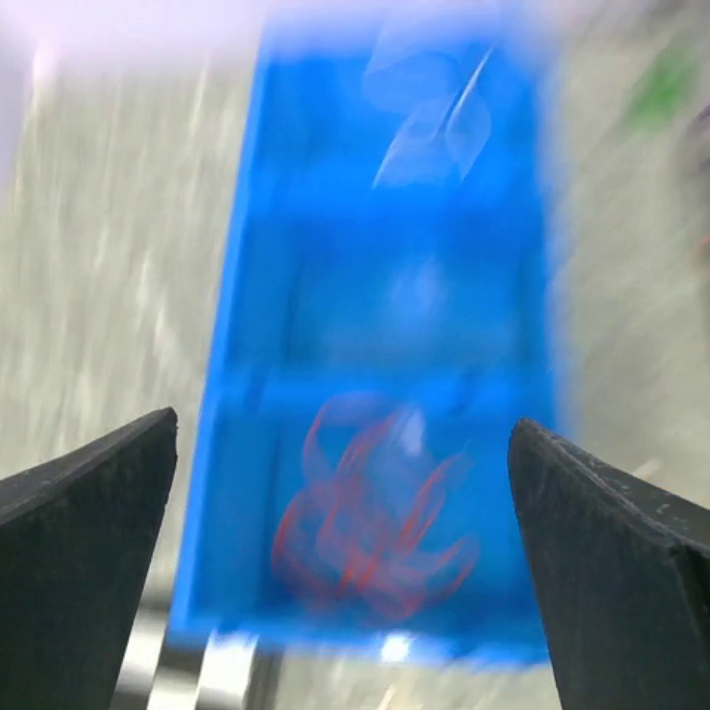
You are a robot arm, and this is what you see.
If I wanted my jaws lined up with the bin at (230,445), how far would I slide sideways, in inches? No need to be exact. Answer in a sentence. The lateral shift required before the jaws line up with the bin at (230,445) is 3 inches to the left.
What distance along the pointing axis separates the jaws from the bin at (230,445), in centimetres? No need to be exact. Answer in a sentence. The approach depth from the fingertips to the bin at (230,445) is about 12 centimetres.
